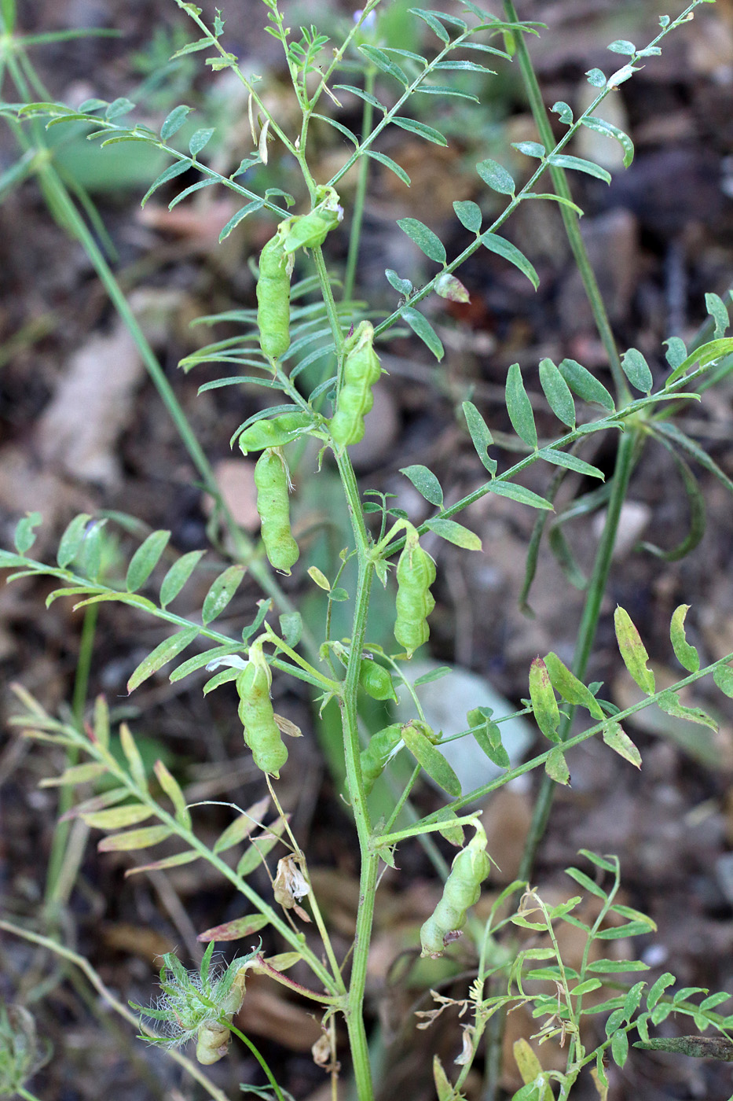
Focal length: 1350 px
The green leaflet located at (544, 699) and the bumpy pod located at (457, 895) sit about 1.4 inches from each other.
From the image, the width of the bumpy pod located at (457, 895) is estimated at 0.2 inches.
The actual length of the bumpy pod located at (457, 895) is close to 0.8 inches.
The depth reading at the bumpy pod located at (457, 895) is 8.4 inches.
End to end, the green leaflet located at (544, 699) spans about 0.6 inches.
